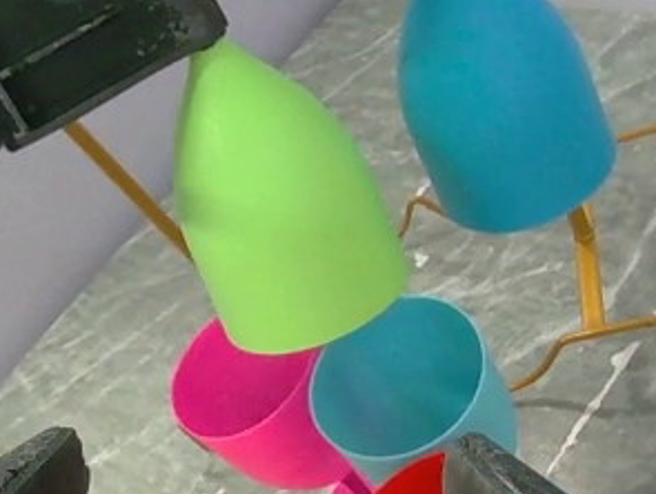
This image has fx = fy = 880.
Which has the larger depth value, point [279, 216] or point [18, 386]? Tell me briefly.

Looks like point [18, 386].

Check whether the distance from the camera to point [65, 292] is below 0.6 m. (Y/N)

N.

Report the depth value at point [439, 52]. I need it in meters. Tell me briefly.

0.348 m.

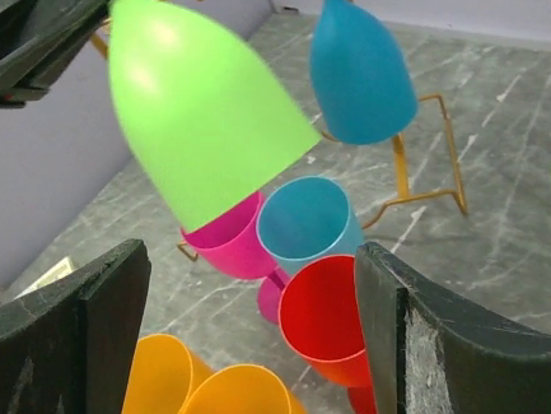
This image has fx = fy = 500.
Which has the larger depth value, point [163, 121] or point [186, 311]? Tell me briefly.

Looks like point [186, 311].

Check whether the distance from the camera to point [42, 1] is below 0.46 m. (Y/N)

Y.

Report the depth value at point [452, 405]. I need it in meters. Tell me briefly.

0.072 m.

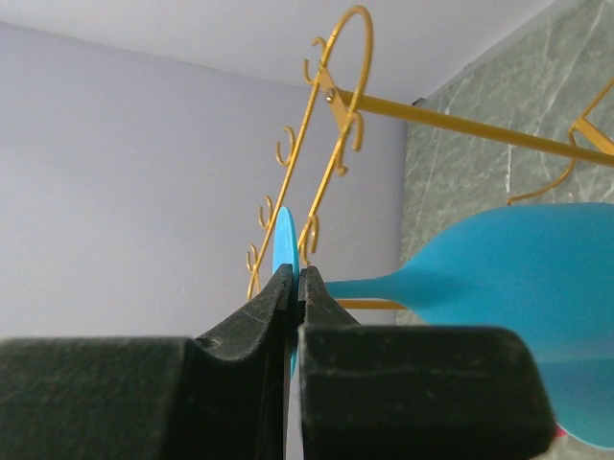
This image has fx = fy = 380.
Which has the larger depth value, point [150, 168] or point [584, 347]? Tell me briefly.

Looks like point [150, 168].

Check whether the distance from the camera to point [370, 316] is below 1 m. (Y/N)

Y.

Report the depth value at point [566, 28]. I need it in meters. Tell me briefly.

0.463 m.

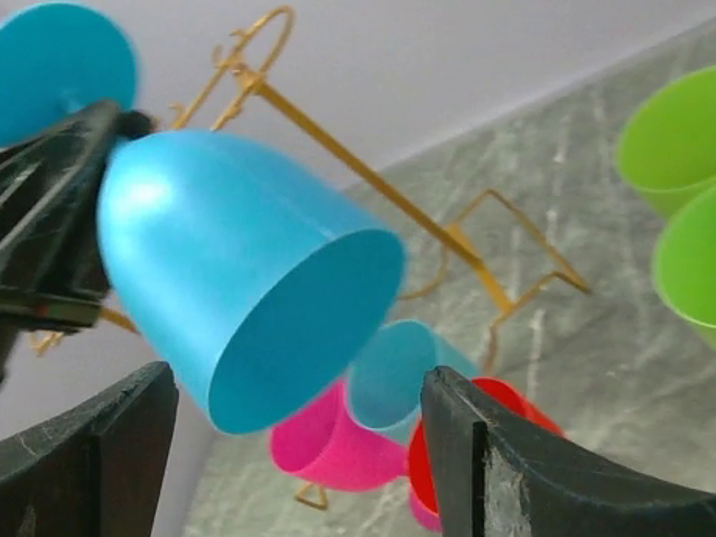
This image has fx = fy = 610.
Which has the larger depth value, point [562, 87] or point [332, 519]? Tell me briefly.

Looks like point [562, 87].

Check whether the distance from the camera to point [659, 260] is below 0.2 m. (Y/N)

N.

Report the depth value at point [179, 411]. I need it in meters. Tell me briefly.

0.850 m.

